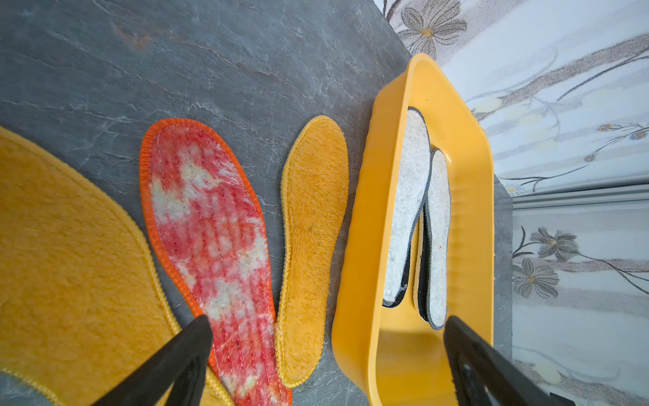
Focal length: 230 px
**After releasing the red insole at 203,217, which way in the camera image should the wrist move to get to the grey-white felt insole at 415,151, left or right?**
Right

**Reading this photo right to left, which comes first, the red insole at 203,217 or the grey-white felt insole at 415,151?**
The grey-white felt insole

